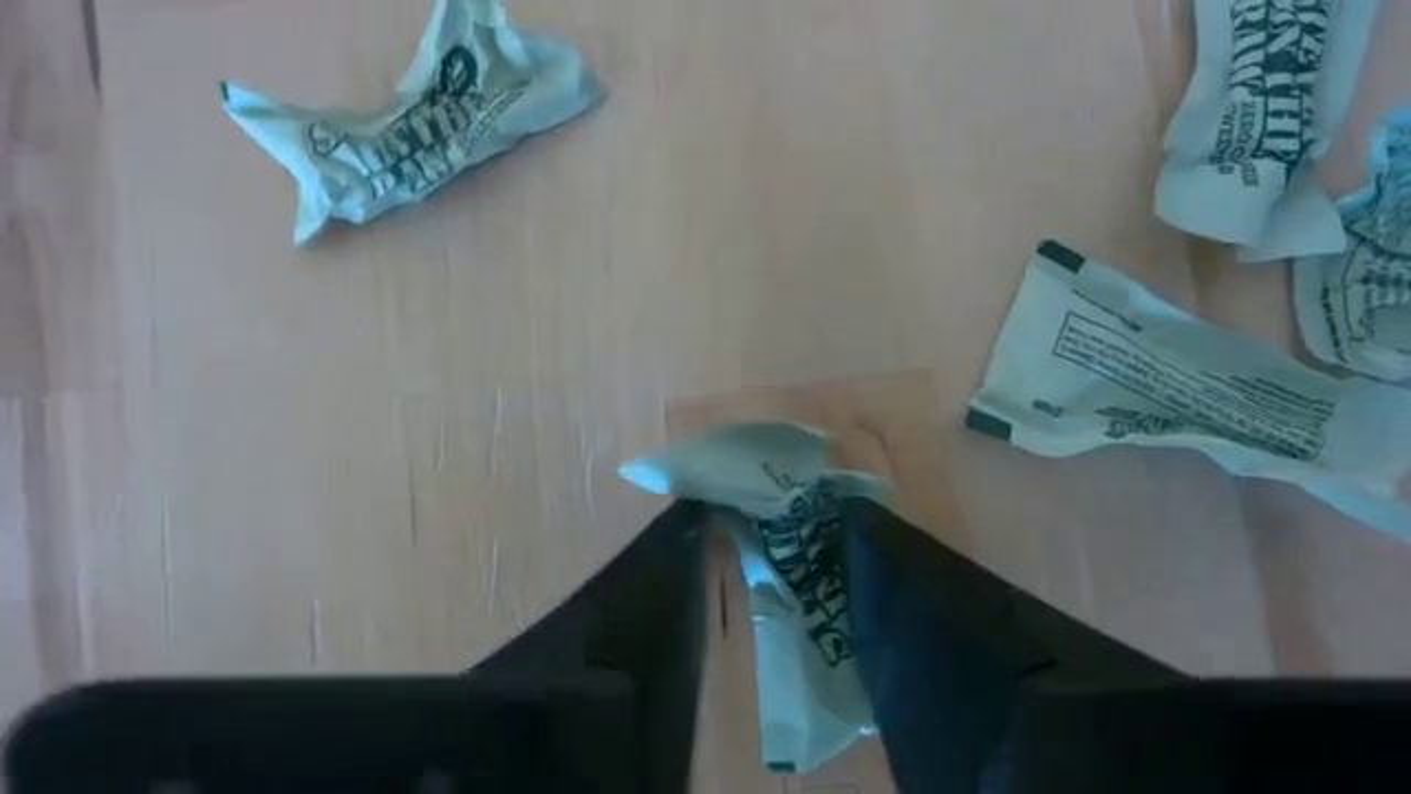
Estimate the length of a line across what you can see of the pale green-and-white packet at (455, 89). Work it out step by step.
True size ≈ 4.9 cm
Opposite edges: (276, 160), (570, 45)
Size in the image = √((570 − 276)² + (160 − 45)²) = 316 px
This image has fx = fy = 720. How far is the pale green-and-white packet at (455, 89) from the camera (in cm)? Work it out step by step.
Distance from the camera = focal length × true size / size in the image = 720 × 4.9 / 316 = 11.2 cm
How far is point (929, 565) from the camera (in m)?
0.080
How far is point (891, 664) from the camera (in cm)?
8.3
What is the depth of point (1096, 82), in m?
0.117
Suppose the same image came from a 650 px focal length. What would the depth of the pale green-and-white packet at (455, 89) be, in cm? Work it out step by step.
Distance from the camera = focal length × true size / size in the image = 650 × 4.9 / 316 = 10.1 cm
